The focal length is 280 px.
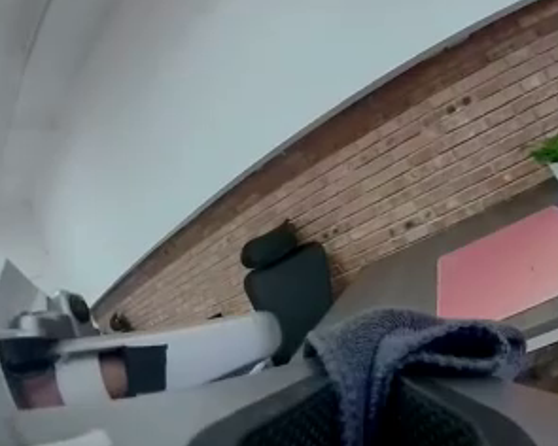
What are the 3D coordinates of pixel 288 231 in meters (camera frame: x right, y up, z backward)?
(0.043, -0.040, -1.356)

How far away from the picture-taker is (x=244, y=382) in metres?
0.088

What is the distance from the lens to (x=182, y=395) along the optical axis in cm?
7.8

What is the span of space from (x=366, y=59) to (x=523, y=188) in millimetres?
818

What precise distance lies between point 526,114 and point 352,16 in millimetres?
800

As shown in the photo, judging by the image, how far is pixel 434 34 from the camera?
2.619 feet

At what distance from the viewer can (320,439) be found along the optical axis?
0.264ft

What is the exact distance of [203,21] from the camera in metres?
1.328

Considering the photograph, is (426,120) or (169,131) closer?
(426,120)

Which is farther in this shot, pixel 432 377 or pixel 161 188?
pixel 161 188

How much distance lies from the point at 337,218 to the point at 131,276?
2107 millimetres

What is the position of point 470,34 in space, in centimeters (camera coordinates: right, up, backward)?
(70.3, 76.2, -81.6)

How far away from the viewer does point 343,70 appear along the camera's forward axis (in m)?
1.020

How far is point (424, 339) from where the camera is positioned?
0.278ft

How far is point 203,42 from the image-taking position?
1.355m

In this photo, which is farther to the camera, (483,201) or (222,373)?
(483,201)

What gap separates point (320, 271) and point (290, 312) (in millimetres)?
262

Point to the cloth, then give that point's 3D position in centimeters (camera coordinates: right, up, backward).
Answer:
[409, 350], at (4.1, -4.3, -8.3)
